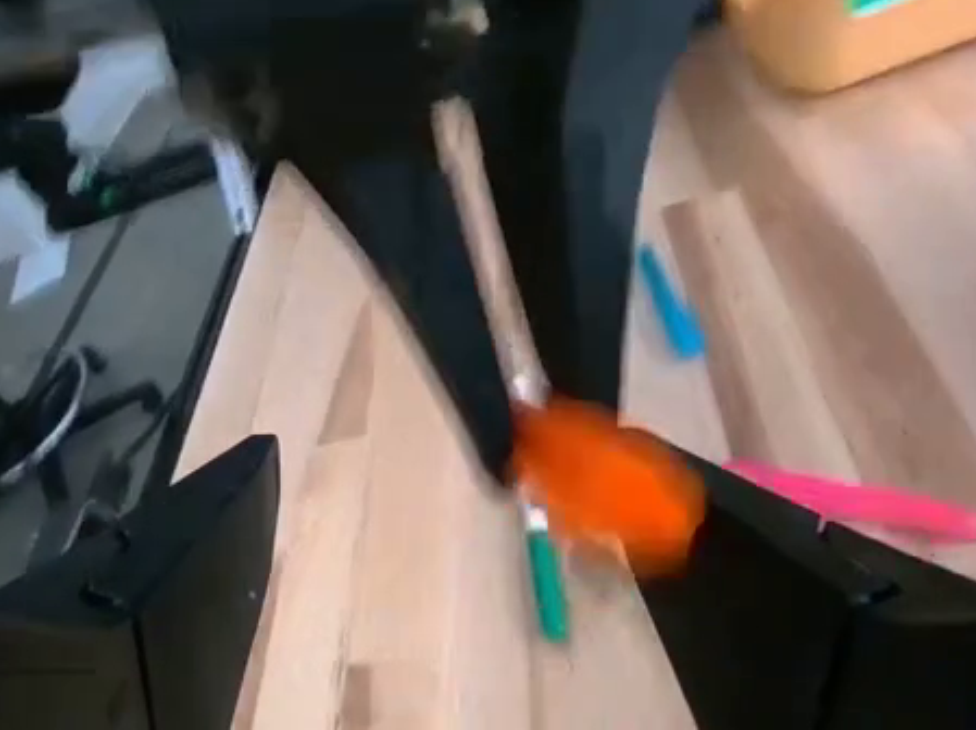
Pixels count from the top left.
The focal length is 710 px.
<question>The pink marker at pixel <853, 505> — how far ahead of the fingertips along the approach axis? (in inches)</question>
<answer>5.3</answer>
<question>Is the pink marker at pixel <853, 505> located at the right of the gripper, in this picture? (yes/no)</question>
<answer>Yes.</answer>
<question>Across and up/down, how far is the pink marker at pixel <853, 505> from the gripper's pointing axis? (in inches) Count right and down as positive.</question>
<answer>[6.6, 3.9]</answer>
